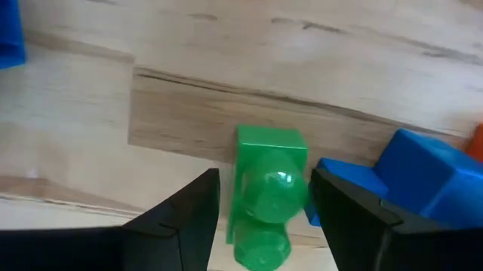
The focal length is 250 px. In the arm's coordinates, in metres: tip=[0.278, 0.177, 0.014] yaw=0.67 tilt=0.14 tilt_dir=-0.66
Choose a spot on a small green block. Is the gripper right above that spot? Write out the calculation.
Small green block: pixel (268, 191)
Spot straight below the gripper: (269, 177)
Error right in the picture ≈ -0.002 m
Error up in the picture ≈ 0.004 m
Picture right, in the arm's axes = (cos(yaw), sin(yaw)) = (cos(0.67), sin(0.67)) = (0.784, 0.621)
Picture up, in the arm's axes = (-sin(yaw), cos(yaw)) = (-0.621, 0.784)
Move = error right · picture right + error up · picture up = -0.002 · (0.784, 0.621) + 0.004 · (-0.621, 0.784) = (-0.004, 0.002) m
Target = tip + move = (0.278, 0.177) + (-0.004, 0.002) = (0.274, 0.179) m
Length of the move = √((-0.004)² + 0.002²) = 0.004 m
Lined up (within 0.02 m)? 0.004 < 0.02, so yes
